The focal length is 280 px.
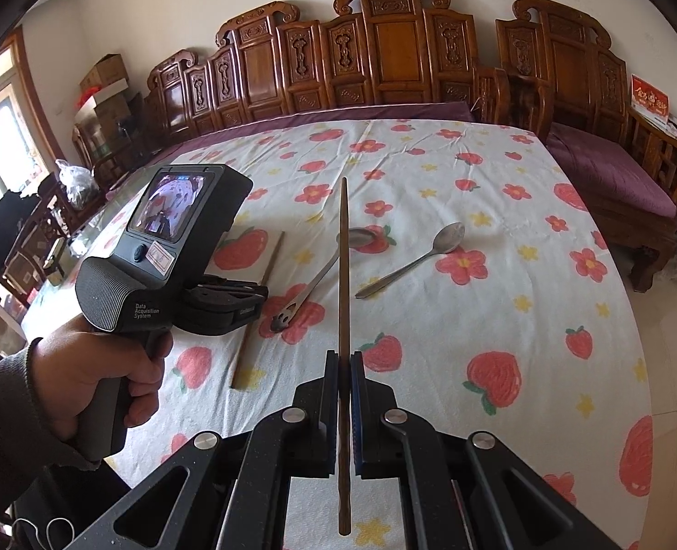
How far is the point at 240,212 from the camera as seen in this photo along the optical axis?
0.425 meters

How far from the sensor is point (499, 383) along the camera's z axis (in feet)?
0.605

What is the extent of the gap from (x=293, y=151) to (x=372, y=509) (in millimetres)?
606

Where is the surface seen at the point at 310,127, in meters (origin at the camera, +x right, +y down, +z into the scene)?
(-0.073, -0.384, 0.658)

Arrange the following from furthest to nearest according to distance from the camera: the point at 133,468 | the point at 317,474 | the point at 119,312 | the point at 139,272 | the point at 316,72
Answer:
the point at 316,72 → the point at 133,468 → the point at 139,272 → the point at 119,312 → the point at 317,474

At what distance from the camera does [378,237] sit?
1.055ft

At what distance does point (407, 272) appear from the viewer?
0.912 ft

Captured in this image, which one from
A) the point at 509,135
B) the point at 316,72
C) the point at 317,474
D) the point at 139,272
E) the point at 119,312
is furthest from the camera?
the point at 316,72

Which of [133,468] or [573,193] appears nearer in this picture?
[133,468]

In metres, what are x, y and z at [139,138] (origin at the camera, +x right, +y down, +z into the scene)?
(-1.406, -0.991, 1.445)

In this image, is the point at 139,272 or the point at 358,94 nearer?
the point at 139,272

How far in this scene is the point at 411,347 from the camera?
0.223 m

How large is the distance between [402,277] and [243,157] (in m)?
0.525

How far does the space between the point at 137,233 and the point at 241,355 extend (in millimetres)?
150

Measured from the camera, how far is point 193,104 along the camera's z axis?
4.469 ft

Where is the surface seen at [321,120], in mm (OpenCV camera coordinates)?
(-72, -635, 1034)

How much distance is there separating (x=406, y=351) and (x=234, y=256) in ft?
0.818

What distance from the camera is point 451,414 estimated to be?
179 millimetres

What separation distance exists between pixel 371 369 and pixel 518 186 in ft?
1.161

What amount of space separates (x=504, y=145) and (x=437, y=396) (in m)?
0.513

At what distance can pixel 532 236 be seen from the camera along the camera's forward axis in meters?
0.279

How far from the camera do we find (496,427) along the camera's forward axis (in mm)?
163

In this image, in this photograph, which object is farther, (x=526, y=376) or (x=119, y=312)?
(x=526, y=376)
